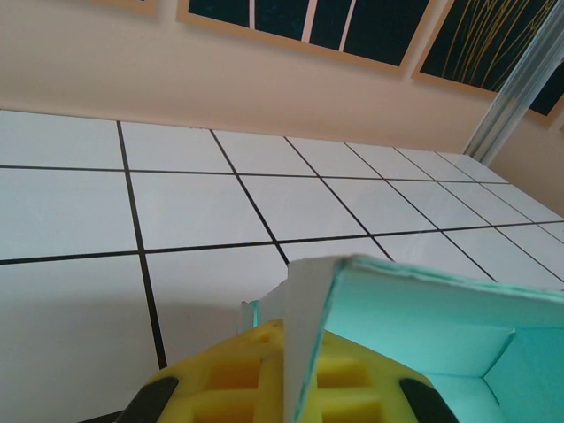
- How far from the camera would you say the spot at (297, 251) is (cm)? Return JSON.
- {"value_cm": 27.5}
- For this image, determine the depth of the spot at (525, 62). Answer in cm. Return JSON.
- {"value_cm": 60.1}
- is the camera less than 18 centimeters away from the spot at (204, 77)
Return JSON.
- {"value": false}
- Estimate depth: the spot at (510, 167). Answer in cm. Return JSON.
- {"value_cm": 65.3}
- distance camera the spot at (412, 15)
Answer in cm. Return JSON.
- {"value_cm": 46.9}
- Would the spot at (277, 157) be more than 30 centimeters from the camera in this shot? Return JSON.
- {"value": true}
